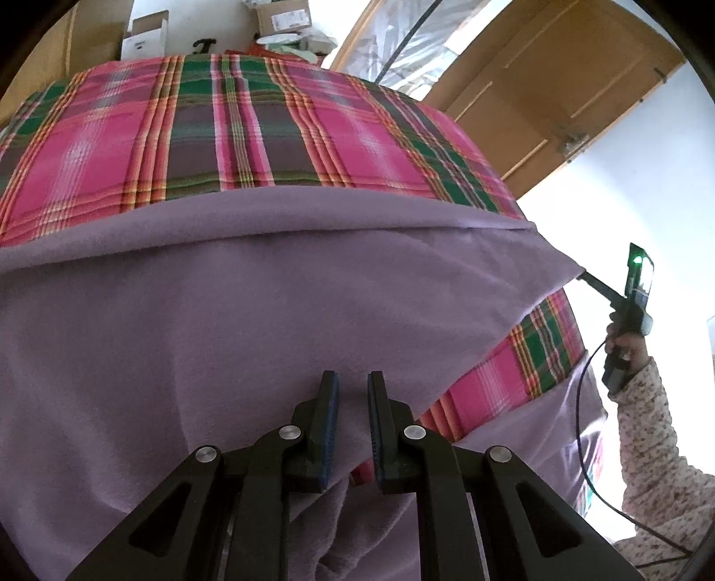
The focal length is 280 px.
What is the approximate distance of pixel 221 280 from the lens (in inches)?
4.84

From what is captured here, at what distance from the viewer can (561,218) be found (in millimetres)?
1107

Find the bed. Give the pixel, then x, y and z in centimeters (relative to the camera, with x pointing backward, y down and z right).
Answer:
[250, 125], at (-18.6, -15.5, -9.0)

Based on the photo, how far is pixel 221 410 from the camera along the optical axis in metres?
0.10

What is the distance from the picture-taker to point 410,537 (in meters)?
0.10

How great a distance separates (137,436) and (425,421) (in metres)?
0.15

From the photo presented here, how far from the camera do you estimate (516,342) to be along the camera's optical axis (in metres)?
0.23

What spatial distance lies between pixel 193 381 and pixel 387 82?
6.410 feet

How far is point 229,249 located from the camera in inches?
5.18

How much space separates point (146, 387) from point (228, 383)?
0.127ft

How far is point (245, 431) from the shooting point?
4.01 inches

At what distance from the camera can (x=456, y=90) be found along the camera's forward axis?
1.25m

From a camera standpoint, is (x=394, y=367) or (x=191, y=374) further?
(x=394, y=367)

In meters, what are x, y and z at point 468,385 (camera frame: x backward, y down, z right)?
(-0.179, 0.055, 0.080)

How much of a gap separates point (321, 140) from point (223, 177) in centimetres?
10.6

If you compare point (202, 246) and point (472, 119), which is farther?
point (472, 119)

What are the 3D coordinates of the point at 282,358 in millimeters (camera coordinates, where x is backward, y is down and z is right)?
(-123, 24, -34)

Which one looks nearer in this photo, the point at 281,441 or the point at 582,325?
the point at 281,441
